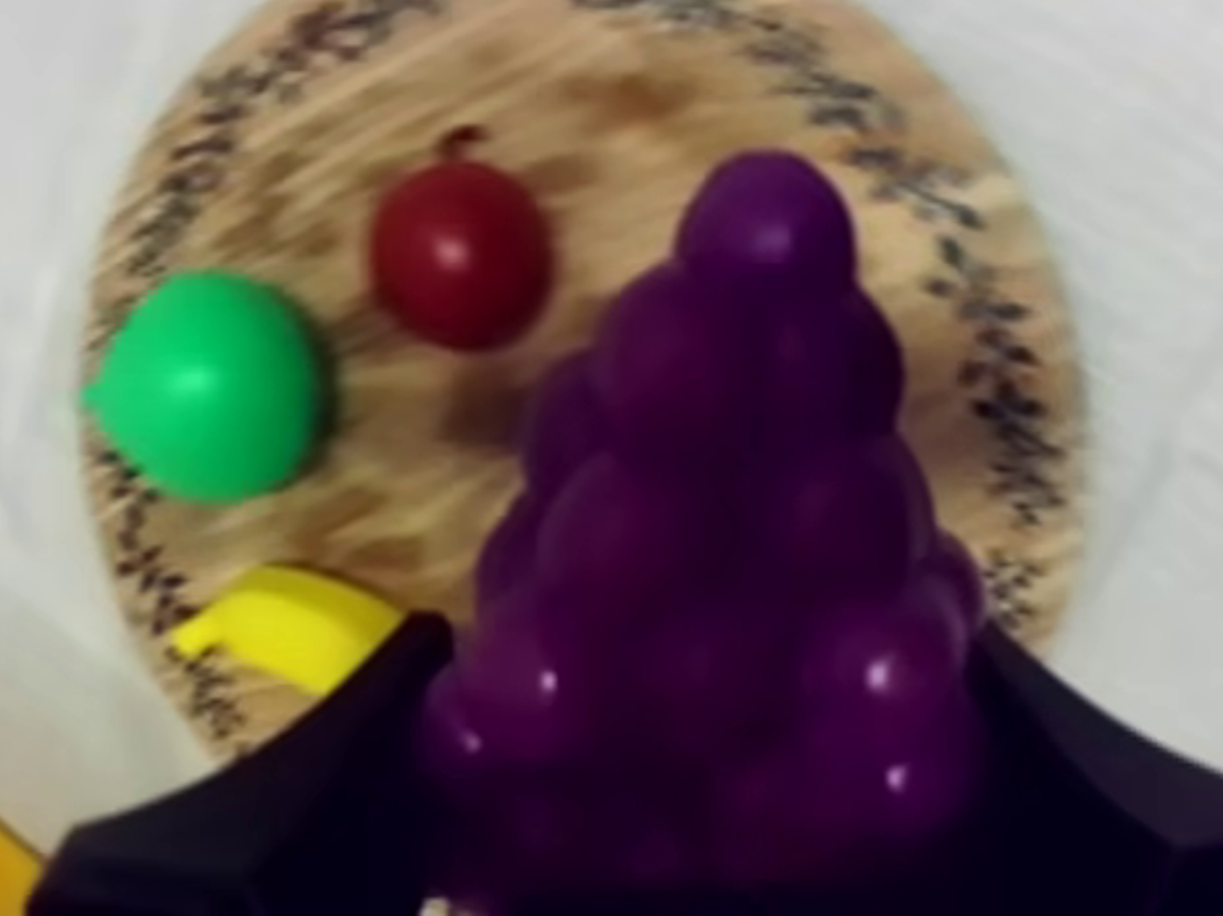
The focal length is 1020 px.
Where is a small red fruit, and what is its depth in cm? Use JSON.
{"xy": [456, 232], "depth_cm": 24.8}
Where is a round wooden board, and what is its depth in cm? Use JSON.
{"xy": [648, 51], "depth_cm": 27.3}
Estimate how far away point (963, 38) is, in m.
0.263
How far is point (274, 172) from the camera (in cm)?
29.9
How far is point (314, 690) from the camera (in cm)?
29.1
